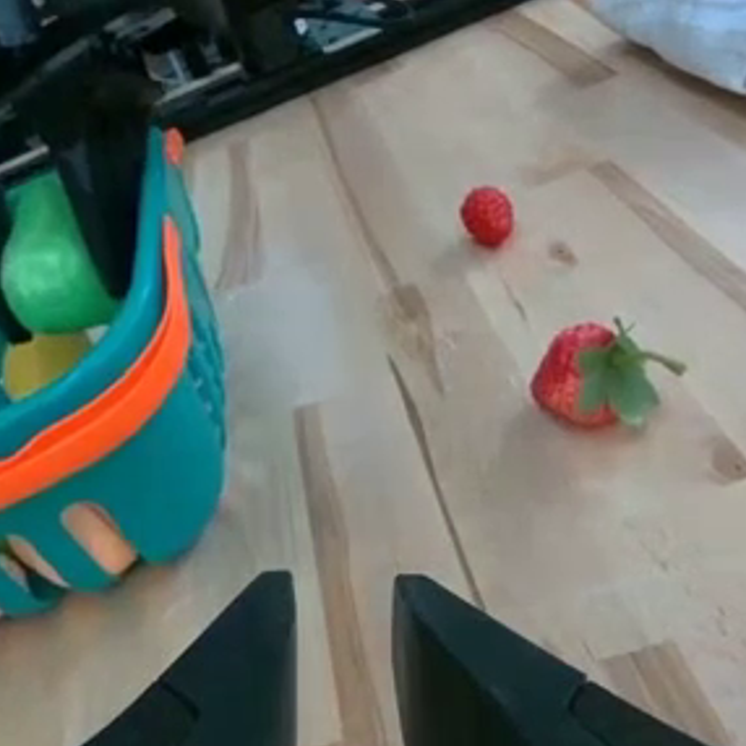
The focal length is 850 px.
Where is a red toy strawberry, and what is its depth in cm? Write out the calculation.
Location: (590, 387)
Edge pixels: (550, 344), (648, 409)
Span in pixels = sqrt((648 - 550)^2 + (409 - 344)^2) = 118 px
Real span: about 3.7 cm
Depth = focal length * real span / span in pixels = 850 * 3.7 / 118 = 26.7 cm
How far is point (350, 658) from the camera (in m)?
0.25
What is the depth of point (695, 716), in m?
0.20
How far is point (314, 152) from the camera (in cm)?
56.6
